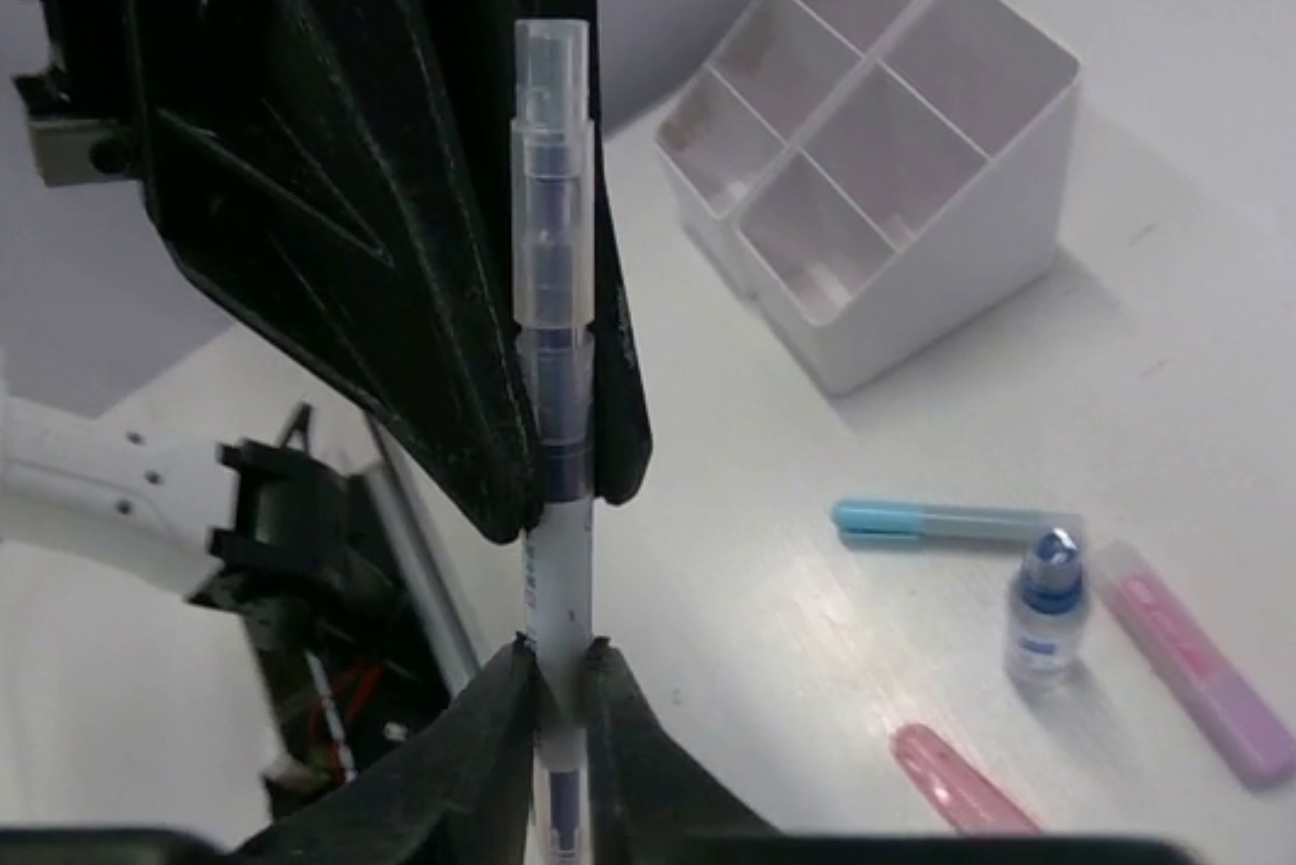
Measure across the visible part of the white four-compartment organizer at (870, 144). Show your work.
Physical span ~ 20.3 cm
Edge pixels: (731, 284), (1024, 20)
Span in pixels = sqrt((1024 - 731)**2 + (284 - 20)**2) = 394 px
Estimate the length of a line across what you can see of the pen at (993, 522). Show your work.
Physical span ~ 11.8 cm
Edge pixels: (834, 520), (1082, 524)
Span in pixels = sqrt((1082 - 834)**2 + (524 - 520)**2) = 248 px
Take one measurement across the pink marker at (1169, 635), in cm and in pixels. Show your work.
Physical span ~ 12.0 cm
Edge pixels: (1101, 550), (1283, 779)
Span in pixels = sqrt((1283 - 1101)**2 + (779 - 550)**2) = 293 px
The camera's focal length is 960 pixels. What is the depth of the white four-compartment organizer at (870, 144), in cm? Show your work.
Distance = focal length * physical span / span in pixels = 960 * 20.3 / 394 = 49.5 cm
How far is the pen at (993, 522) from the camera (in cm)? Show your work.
Distance = focal length * physical span / span in pixels = 960 * 11.8 / 248 = 45.7 cm
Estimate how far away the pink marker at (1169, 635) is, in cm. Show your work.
Distance = focal length * physical span / span in pixels = 960 * 12.0 / 293 = 39.3 cm
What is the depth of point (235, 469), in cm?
45.7
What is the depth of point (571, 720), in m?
0.146
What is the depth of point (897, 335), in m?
0.505
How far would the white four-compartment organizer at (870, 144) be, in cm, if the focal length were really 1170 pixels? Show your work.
Distance = focal length * physical span / span in pixels = 1170 * 20.3 / 394 = 60.3 cm
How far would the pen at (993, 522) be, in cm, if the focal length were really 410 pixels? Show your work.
Distance = focal length * physical span / span in pixels = 410 * 11.8 / 248 = 19.5 cm
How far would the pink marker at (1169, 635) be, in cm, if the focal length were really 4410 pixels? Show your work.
Distance = focal length * physical span / span in pixels = 4410 * 12.0 / 293 = 180.6 cm
